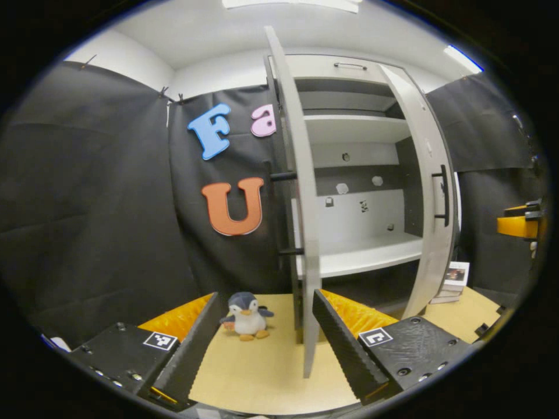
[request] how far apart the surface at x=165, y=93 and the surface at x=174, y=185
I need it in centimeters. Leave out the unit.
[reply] 70.1
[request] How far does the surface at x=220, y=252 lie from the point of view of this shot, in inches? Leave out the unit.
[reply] 37.0
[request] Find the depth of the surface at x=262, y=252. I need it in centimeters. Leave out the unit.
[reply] 94.5
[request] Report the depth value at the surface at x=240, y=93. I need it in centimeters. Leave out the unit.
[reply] 84.8
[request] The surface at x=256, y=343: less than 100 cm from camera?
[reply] yes
